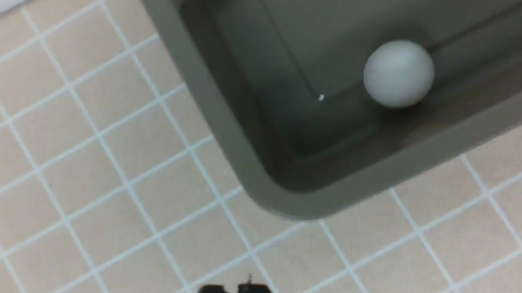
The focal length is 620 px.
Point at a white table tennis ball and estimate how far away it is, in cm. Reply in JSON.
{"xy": [398, 69], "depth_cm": 35.1}
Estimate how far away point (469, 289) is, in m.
0.376
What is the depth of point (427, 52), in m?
0.389
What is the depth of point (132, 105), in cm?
40.9
